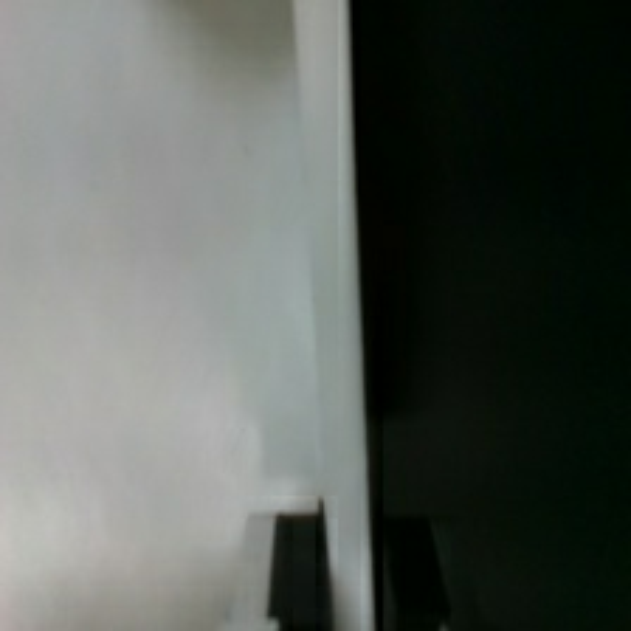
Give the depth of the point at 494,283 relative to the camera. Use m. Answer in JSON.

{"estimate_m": 0.095}

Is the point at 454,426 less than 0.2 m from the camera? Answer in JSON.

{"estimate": true}

